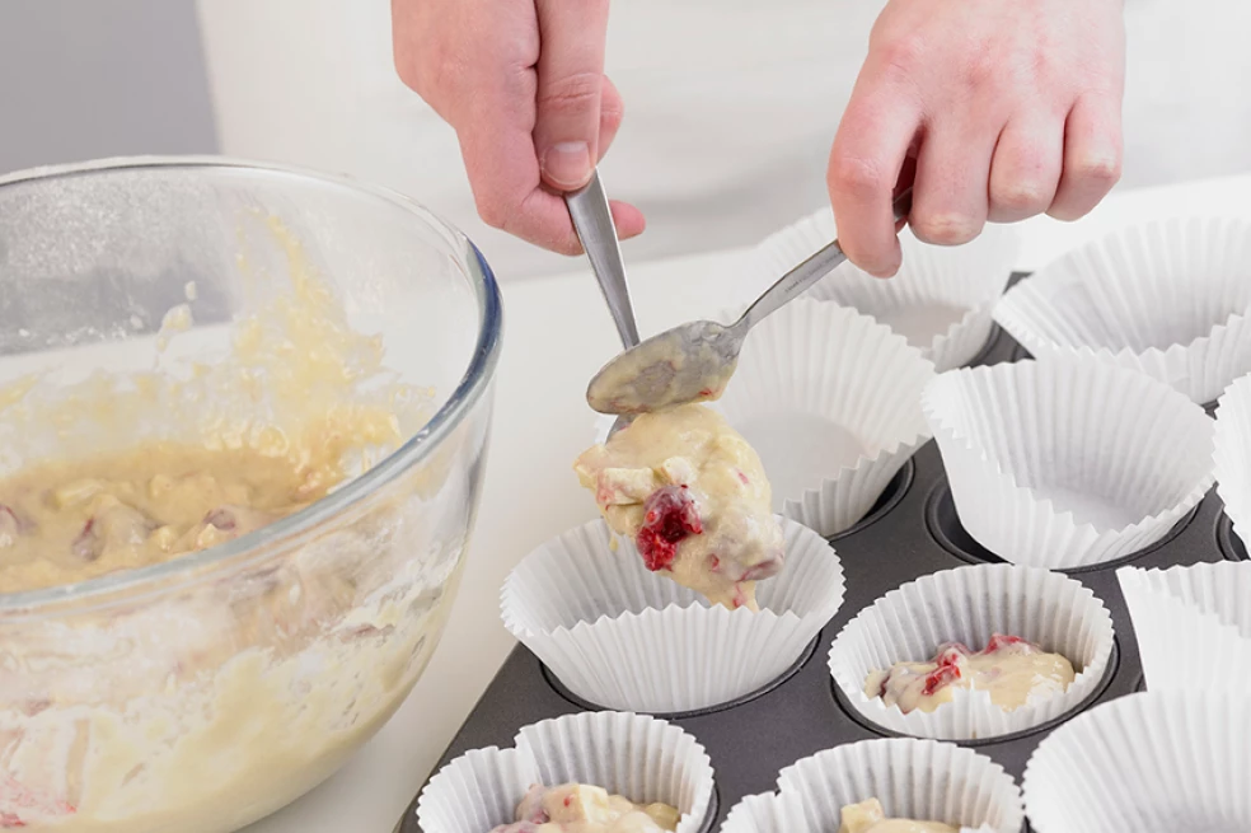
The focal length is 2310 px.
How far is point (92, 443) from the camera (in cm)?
61.4
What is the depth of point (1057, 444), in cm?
61.7
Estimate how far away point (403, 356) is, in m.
0.58
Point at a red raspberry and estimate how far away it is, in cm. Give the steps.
Position in the image: (666, 525)
Edges: (649, 569), (683, 486)
Size in pixels = √((683 − 649)² + (569 − 486)²) = 90 px
Actual size ≈ 2.0 cm
Depth = focal length × actual size / size in pixels = 2310 × 2.0 / 90 = 51.3 cm
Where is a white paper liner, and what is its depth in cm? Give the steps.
Position in the image: (664, 622)
Edges: (504, 619), (829, 619)
Size in pixels = 829 − 504 = 325 px
Actual size ≈ 7.6 cm
Depth = focal length × actual size / size in pixels = 2310 × 7.6 / 325 = 54.0 cm
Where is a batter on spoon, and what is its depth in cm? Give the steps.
Position in the image: (690, 501)
Edges: (619, 433), (767, 578)
Size in pixels = √((767 − 619)² + (578 − 433)²) = 207 px
Actual size ≈ 4.7 cm
Depth = focal length × actual size / size in pixels = 2310 × 4.7 / 207 = 52.4 cm
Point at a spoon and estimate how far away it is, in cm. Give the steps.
Position in the image: (701, 349)
Edges: (601, 412), (909, 209)
Size in pixels = √((909 − 601)² + (412 − 209)²) = 369 px
Actual size ≈ 8.6 cm
Depth = focal length × actual size / size in pixels = 2310 × 8.6 / 369 = 53.8 cm
